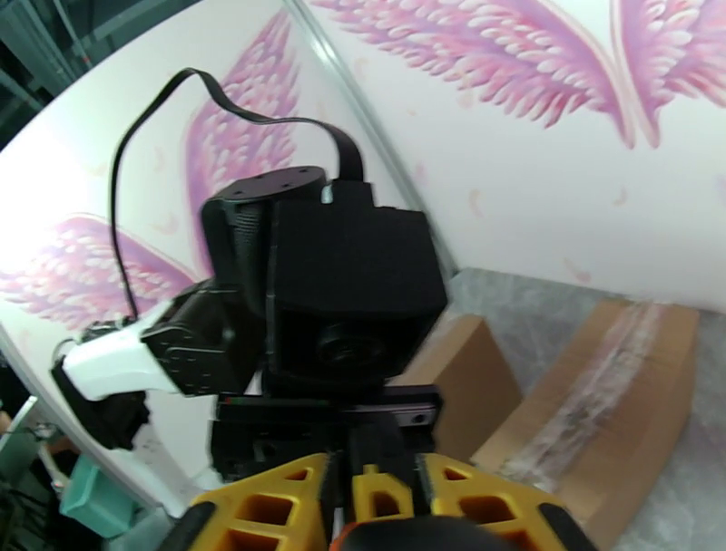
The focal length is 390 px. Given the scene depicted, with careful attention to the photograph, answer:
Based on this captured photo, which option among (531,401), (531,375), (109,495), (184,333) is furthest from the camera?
(109,495)

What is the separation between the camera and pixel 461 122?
66.5cm

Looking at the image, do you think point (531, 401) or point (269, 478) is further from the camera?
point (531, 401)

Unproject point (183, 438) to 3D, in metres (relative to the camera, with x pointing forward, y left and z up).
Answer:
(0.758, 0.452, -0.381)

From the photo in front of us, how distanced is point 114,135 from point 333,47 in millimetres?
550

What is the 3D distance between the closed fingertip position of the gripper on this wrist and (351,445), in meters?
0.04

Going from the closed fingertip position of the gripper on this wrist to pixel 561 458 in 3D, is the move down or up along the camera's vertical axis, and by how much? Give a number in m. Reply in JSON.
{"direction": "down", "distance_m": 0.095}

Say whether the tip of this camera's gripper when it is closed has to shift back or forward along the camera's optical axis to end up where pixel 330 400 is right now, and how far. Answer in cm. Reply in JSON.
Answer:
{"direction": "forward", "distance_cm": 5.7}

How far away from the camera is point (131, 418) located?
0.34 metres

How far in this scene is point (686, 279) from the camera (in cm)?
43.1

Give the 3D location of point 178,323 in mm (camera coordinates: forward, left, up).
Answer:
(207, 118, -28)

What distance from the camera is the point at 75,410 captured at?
28.3cm

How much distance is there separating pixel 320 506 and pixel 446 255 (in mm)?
950

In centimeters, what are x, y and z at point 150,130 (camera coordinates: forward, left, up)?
(67.2, 48.7, 31.6)

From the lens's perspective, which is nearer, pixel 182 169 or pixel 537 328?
pixel 537 328

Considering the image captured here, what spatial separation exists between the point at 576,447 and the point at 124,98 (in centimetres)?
97.0

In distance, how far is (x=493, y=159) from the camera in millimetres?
662

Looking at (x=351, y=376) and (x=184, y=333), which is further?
(x=184, y=333)

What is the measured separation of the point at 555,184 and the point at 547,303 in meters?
0.23

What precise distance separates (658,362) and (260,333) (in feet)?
1.07

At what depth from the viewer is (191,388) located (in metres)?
0.21

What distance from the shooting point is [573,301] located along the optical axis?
2.089 ft

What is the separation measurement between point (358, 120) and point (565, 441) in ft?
2.68

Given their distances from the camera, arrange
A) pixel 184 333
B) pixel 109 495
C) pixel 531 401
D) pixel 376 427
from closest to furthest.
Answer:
pixel 376 427
pixel 184 333
pixel 531 401
pixel 109 495

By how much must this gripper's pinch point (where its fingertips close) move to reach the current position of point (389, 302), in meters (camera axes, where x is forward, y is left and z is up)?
(-0.007, -0.001, 0.043)

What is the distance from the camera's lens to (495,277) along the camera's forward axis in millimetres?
852

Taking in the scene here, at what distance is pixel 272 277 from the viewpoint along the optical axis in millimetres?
81
